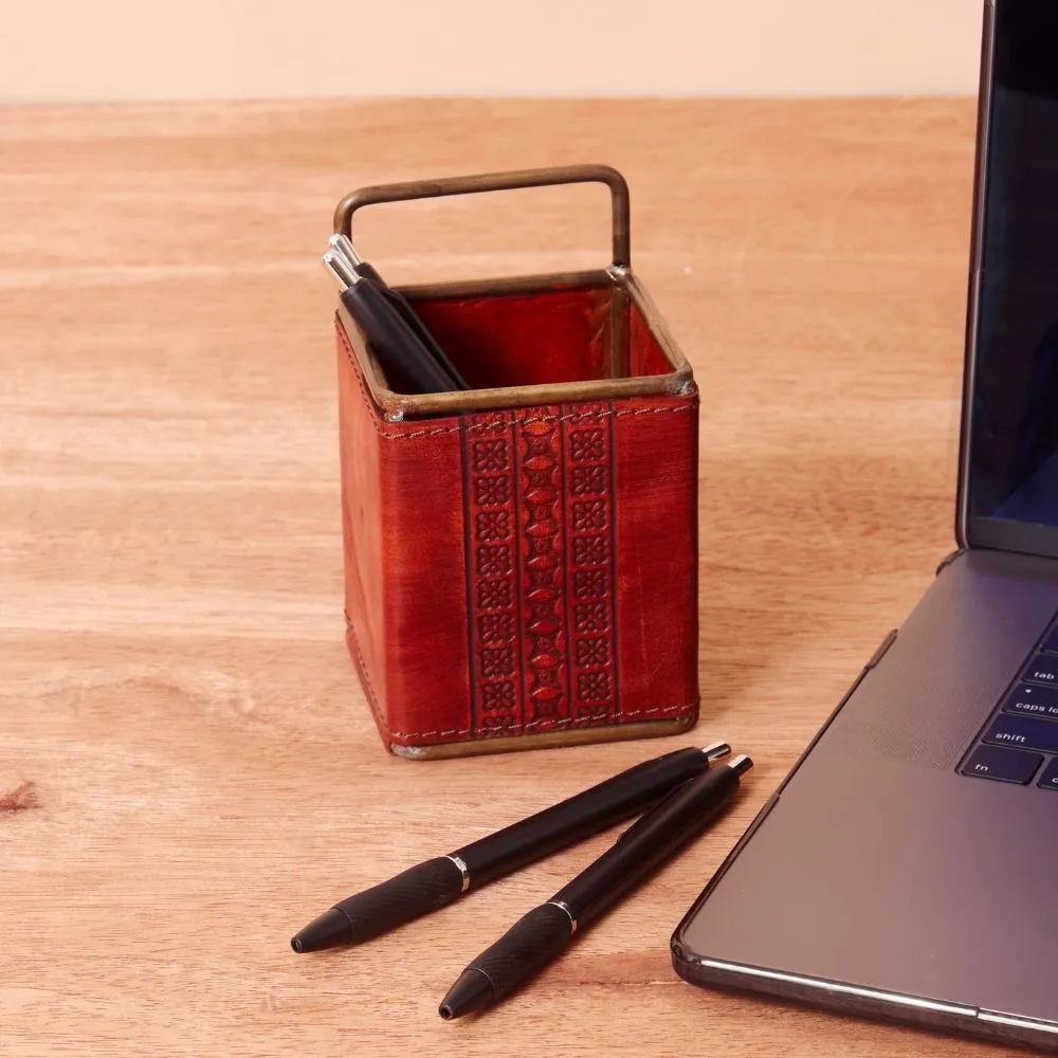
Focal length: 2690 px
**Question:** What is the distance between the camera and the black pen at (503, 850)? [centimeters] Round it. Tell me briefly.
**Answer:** 64 cm from the camera.

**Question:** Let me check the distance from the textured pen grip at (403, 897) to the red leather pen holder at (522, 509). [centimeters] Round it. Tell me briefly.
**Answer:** It comes to 11 cm.

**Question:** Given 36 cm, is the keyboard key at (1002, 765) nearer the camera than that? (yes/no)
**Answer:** no

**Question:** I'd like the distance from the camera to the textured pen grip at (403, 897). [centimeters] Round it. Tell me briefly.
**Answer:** It's roughly 62 cm from the lens.

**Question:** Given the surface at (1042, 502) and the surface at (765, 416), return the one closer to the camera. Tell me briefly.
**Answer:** Going with the surface at (1042, 502).

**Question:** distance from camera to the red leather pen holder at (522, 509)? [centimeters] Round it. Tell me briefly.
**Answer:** Approximately 67 cm.

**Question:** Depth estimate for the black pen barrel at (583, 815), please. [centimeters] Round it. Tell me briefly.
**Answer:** About 65 cm from the camera.

